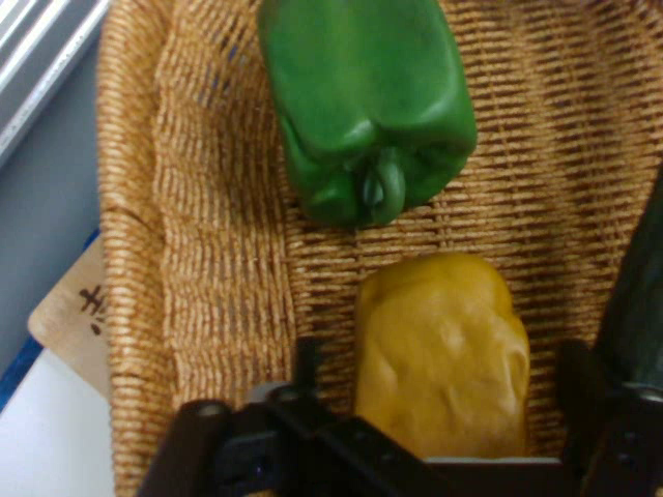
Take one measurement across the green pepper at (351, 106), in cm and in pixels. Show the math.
True span ≈ 5.8 cm
Edges: (280, 122), (465, 81)
Span in pixels = √((465 - 280)² + (122 - 81)²) = 189 px
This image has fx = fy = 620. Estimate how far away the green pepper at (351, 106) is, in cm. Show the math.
Depth = focal length · true span / span in pixels = 620 · 5.8 / 189 = 19.0 cm
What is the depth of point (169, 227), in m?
0.204
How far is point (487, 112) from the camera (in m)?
0.254
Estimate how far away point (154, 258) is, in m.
0.189
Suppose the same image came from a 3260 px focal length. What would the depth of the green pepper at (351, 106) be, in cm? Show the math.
Depth = focal length · true span / span in pixels = 3260 · 5.8 / 189 = 100.0 cm
